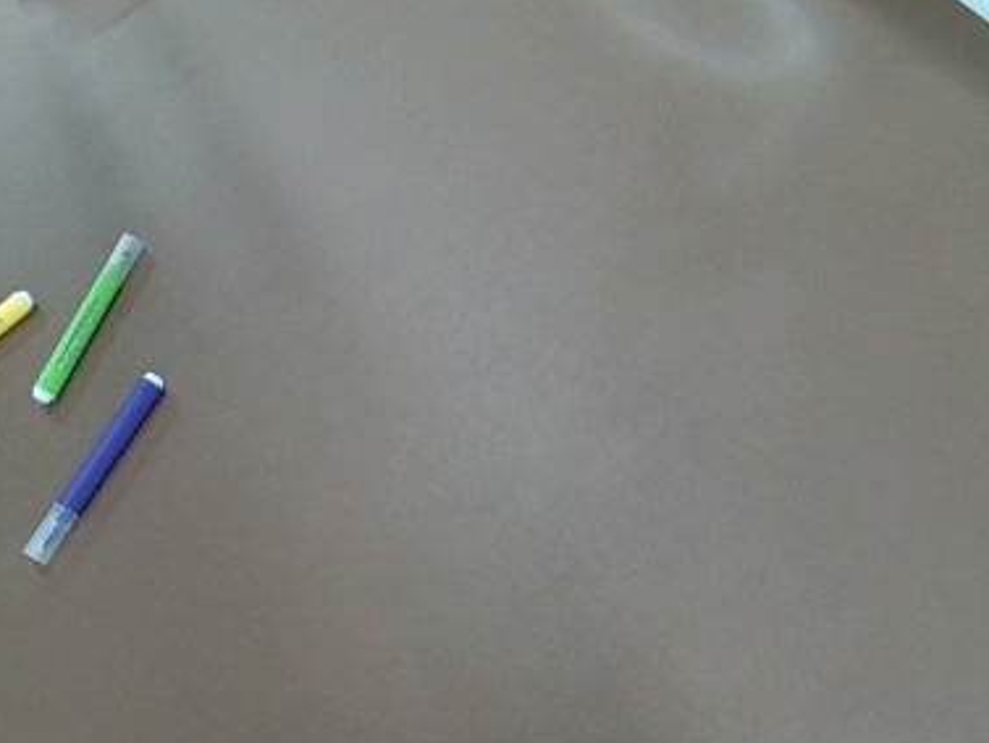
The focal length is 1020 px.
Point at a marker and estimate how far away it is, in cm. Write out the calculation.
Pixel: (108, 450)
Edges: (34, 557), (157, 377)
Apparent size = √((157 − 34)² + (557 − 377)²) = 218 px
Actual size ≈ 13.0 cm
Depth = focal length × actual size ÷ apparent size = 1020 × 13.0 ÷ 218 = 60.8 cm
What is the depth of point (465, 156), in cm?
62.4
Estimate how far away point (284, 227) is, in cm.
65.7
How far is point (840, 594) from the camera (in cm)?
42.1
